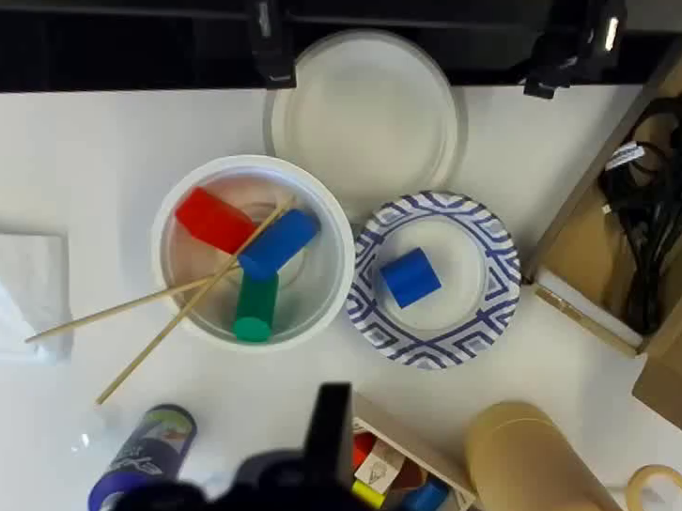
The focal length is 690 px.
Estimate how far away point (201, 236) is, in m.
0.523
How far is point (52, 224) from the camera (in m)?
0.565
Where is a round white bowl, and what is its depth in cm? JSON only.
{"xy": [254, 181], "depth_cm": 54.9}
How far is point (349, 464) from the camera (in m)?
0.148
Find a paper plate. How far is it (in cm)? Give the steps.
Position in the image: (437, 332)
Opposite edges: (422, 367), (448, 192)
Apparent size = √((448 − 422)² + (367 − 192)²) = 177 px
Real size ≈ 15.0 cm
Depth = focal length × real size ÷ apparent size = 690 × 15.0 ÷ 177 = 58.5 cm
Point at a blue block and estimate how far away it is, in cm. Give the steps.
Position in the image: (408, 273)
Opposite edges: (388, 290), (430, 266)
Apparent size = √((430 − 388)² + (290 − 266)²) = 48 px
Real size ≈ 4.1 cm
Depth = focal length × real size ÷ apparent size = 690 × 4.1 ÷ 48 = 58.9 cm
